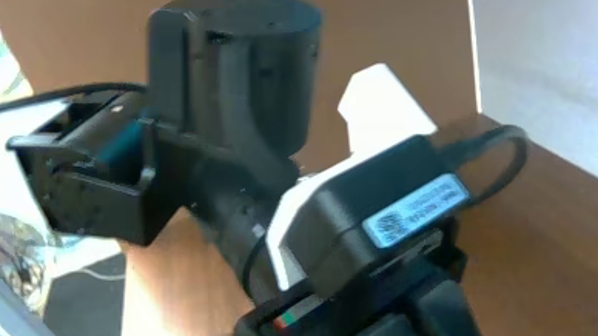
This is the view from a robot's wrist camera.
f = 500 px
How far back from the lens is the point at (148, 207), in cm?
roughly 23.9 centimeters
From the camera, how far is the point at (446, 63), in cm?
roughly 104.9 centimeters
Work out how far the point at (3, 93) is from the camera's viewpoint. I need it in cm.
roughly 236.8 centimeters
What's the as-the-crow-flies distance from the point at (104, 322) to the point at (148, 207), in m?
roughly 2.089 meters
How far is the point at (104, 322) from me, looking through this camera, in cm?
roughly 207.6 centimeters
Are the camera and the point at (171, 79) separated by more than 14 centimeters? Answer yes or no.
yes
